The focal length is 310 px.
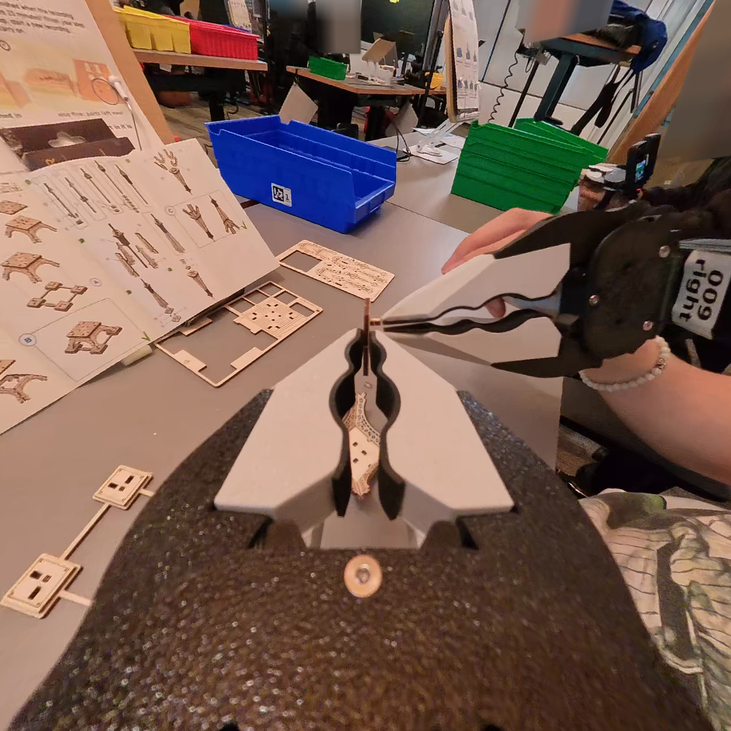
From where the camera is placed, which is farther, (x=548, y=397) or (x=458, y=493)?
(x=548, y=397)

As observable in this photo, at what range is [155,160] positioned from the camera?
1.073 ft

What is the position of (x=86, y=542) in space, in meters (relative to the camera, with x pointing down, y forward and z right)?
(0.112, 0.194, -0.177)

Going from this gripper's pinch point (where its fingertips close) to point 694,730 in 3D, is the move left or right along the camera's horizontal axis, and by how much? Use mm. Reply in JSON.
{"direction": "right", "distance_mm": 42}

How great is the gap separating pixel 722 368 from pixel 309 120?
3.55m

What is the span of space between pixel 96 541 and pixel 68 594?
28 millimetres

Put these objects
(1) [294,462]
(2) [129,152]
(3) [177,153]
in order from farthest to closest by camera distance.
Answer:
(3) [177,153] → (2) [129,152] → (1) [294,462]

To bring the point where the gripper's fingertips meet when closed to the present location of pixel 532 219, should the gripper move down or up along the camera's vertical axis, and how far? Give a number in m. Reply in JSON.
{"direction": "up", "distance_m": 0.077}

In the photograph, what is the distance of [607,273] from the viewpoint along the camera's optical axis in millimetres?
161

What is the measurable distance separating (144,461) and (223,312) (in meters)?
0.19

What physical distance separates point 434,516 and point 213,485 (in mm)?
49

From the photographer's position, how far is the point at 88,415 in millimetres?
250

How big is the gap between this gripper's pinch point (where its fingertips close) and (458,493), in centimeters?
9.8

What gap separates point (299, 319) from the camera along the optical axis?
37.3 cm

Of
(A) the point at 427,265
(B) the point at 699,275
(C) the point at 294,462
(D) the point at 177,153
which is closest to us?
(C) the point at 294,462

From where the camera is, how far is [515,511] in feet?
0.21

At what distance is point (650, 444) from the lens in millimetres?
321

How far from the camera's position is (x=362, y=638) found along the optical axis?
1.71 inches

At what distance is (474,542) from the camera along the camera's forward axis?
59mm

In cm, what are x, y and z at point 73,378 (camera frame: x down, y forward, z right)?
(1.1, 26.2, -24.9)

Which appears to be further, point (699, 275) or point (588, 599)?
point (699, 275)

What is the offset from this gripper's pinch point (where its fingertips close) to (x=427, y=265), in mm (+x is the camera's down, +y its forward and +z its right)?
(-158, 379, 108)

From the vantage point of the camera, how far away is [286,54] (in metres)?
2.98

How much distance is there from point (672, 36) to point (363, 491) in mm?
7719

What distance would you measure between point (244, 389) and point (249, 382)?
0.41 inches

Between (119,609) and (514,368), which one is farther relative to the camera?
(514,368)

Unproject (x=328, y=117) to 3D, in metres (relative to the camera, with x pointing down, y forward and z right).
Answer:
(-2.405, 2.979, -0.361)
